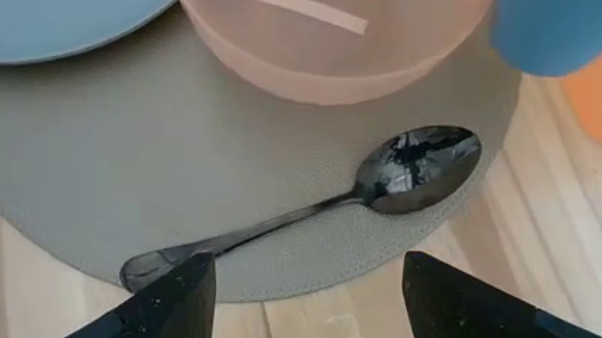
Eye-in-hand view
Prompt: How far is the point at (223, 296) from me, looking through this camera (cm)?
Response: 24.4 cm.

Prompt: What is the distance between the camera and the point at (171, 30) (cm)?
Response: 29.3 cm.

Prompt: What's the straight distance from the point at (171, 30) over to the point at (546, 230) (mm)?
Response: 264 mm.

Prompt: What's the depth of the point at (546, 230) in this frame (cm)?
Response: 28.1 cm.

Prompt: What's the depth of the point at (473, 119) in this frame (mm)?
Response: 293 mm.

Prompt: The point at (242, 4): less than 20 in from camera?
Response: Yes.

